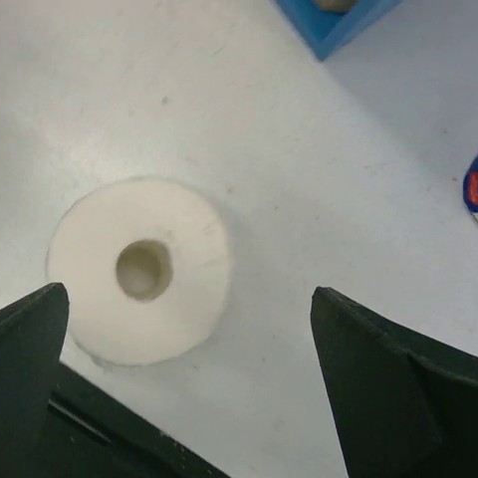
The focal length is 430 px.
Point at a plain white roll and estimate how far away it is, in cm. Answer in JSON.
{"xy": [139, 254], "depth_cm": 26.5}
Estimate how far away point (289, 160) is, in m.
0.385
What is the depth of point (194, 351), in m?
0.359
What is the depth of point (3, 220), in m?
0.347
